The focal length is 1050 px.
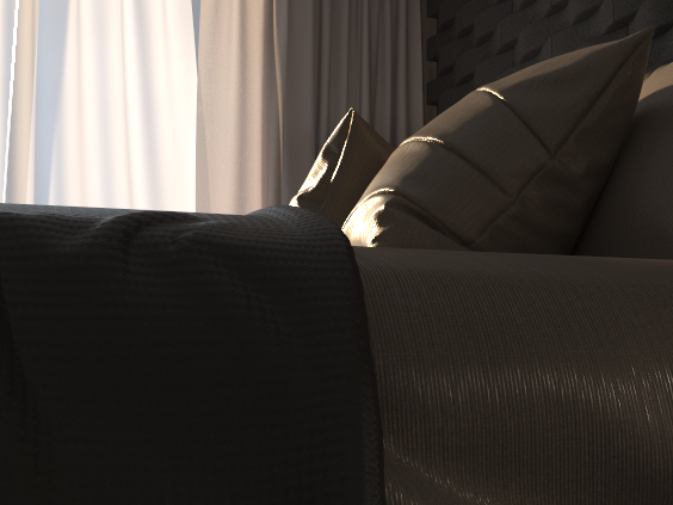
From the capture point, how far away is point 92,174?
4.10m

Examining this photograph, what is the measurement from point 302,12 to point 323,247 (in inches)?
151

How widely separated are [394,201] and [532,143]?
221mm

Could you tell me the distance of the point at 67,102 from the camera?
159 inches

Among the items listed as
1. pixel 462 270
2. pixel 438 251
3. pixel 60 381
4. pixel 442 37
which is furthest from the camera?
pixel 442 37

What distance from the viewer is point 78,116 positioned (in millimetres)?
4067

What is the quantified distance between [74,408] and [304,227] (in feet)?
0.75

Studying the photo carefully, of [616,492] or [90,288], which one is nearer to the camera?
[90,288]

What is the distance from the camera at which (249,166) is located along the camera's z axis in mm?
4254

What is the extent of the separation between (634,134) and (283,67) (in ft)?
9.61

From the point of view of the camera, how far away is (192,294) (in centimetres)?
72

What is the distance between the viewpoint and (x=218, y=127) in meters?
4.26

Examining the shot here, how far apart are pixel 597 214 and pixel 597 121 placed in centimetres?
15

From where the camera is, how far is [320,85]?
448cm

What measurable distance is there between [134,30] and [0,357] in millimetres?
3765

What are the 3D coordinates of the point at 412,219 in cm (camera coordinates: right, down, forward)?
(11, -5, 150)

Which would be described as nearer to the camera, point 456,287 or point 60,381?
point 60,381

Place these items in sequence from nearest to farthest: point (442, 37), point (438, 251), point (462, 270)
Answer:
point (462, 270), point (438, 251), point (442, 37)

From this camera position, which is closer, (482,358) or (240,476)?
(240,476)

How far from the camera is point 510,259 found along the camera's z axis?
913 millimetres

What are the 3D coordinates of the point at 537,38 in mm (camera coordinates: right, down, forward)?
(681, -729, 3517)

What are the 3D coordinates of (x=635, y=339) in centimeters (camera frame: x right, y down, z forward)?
(24, 7, 81)

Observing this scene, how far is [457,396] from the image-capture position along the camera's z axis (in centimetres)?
75
